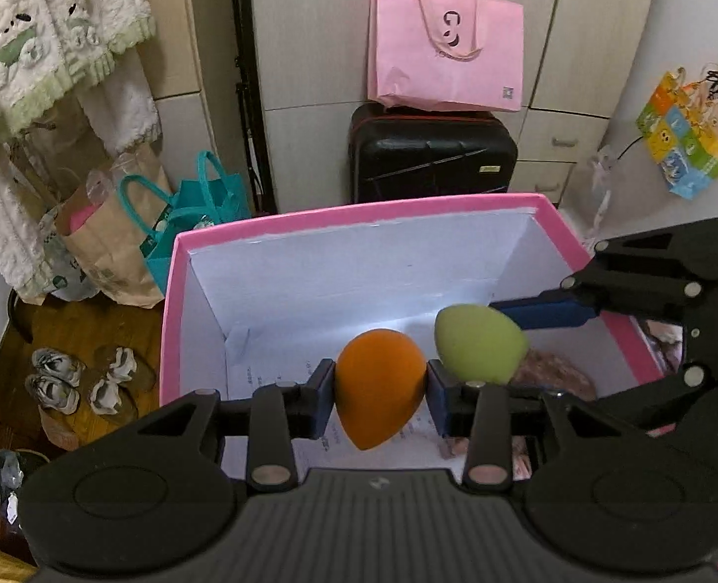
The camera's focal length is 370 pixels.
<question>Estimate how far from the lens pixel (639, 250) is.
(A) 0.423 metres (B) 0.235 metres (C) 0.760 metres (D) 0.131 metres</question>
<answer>D</answer>
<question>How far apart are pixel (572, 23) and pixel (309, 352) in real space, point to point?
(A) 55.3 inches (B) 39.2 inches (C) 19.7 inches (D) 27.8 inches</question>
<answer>B</answer>
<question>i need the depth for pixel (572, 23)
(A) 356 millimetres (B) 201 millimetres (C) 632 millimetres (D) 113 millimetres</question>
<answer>C</answer>
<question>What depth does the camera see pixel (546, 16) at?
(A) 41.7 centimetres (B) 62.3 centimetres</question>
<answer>B</answer>
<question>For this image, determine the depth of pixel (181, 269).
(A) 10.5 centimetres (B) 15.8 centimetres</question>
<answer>B</answer>
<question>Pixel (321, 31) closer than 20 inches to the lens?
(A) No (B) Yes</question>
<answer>A</answer>
